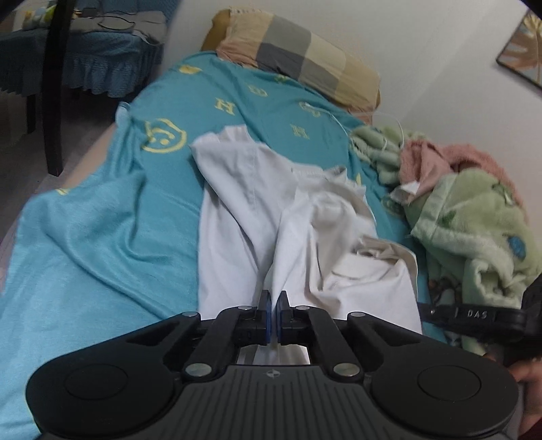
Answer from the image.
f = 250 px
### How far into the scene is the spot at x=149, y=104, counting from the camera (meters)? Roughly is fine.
around 0.36 m

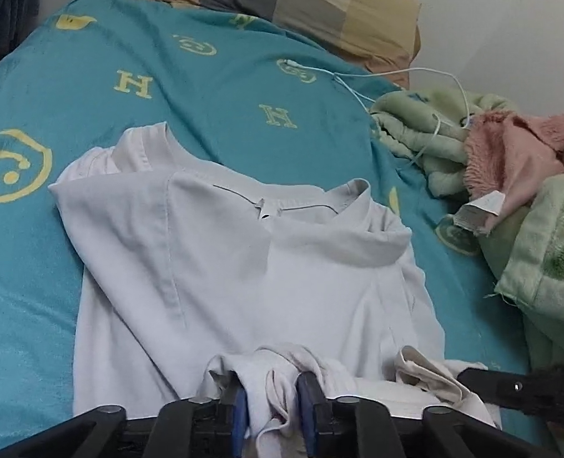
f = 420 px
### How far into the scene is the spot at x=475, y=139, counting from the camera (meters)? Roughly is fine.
around 0.56 m

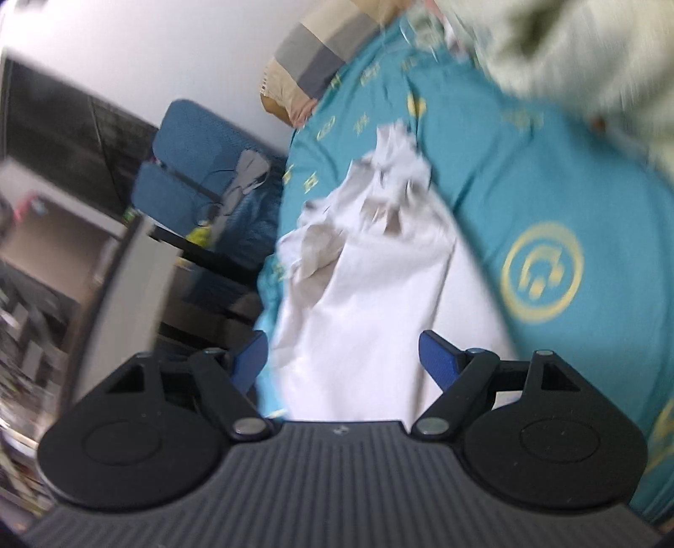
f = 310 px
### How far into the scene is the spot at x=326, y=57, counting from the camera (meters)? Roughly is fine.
around 0.84 m

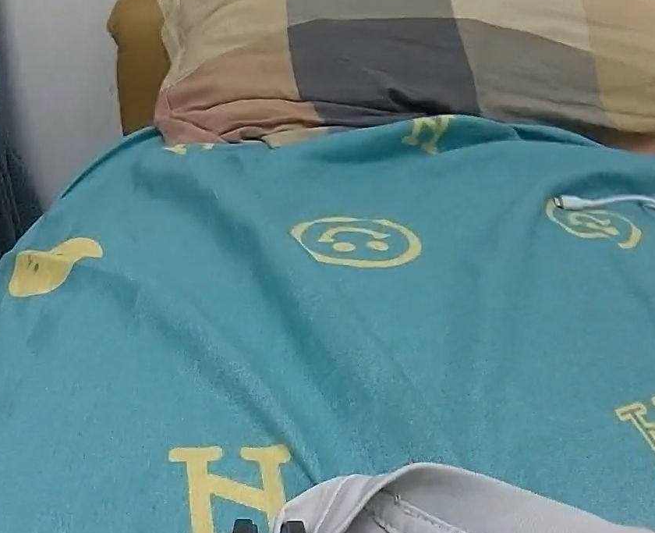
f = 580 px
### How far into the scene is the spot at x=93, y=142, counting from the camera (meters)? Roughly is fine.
around 0.81 m

